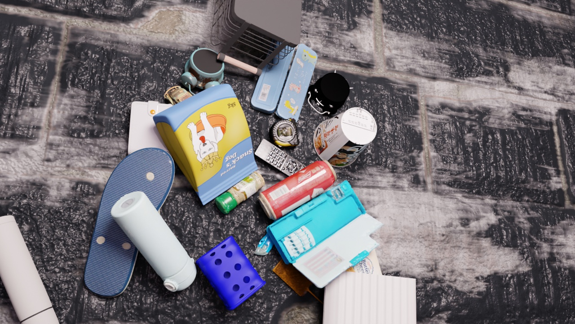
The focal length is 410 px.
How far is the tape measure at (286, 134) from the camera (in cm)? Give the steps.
Edges: (269, 133), (298, 133)
Actual size ≈ 6.6 cm
Size in the image = 298 − 269 = 29 px
Depth = focal length × actual size ÷ size in the image = 410 × 6.6 ÷ 29 = 93.3 cm
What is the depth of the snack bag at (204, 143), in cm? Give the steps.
Edges: (188, 98), (234, 185)
Actual size ≈ 20.4 cm
Size in the image = √((234 − 188)² + (185 − 98)²) = 98 px
Depth = focal length × actual size ÷ size in the image = 410 × 20.4 ÷ 98 = 85.3 cm
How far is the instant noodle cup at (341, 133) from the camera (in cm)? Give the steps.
Edges: (366, 110), (322, 159)
Actual size ≈ 15.3 cm
Size in the image = √((366 − 322)² + (159 − 110)²) = 66 px
Depth = focal length × actual size ÷ size in the image = 410 × 15.3 ÷ 66 = 95.0 cm
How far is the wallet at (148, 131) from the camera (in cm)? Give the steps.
Edges: (150, 100), (150, 147)
Actual size ≈ 9.9 cm
Size in the image = 147 − 100 = 47 px
Depth = focal length × actual size ÷ size in the image = 410 × 9.9 ÷ 47 = 86.4 cm
